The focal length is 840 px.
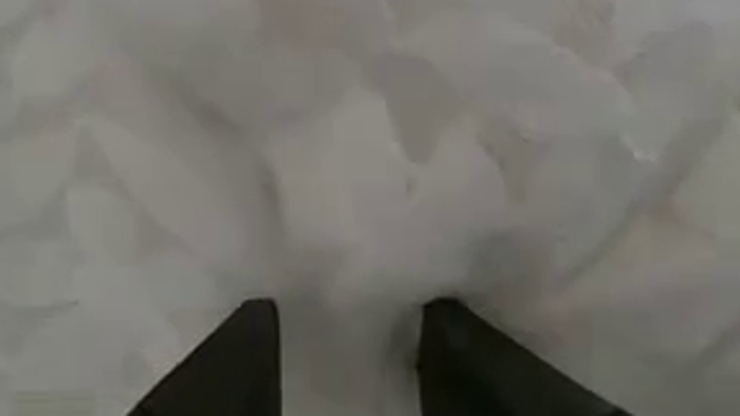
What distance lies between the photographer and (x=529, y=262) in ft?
0.36

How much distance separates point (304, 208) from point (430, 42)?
0.03 m

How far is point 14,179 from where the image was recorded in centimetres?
11.1

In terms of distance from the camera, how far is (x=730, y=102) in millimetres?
107

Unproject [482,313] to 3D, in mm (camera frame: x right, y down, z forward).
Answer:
(14, 14, 113)

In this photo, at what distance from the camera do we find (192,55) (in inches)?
4.16

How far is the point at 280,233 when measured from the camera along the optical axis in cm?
11.0

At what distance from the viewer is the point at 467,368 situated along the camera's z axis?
0.09 m

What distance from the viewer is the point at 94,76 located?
4.24 inches

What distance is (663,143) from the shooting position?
0.352 feet

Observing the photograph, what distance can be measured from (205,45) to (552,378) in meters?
0.06

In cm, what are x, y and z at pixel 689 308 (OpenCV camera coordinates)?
(4.0, 1.3, 11.2)

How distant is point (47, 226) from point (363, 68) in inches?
1.91

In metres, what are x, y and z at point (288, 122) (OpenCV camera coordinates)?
(-0.011, -0.011, 0.108)

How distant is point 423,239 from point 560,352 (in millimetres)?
24

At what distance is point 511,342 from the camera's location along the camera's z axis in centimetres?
9.3
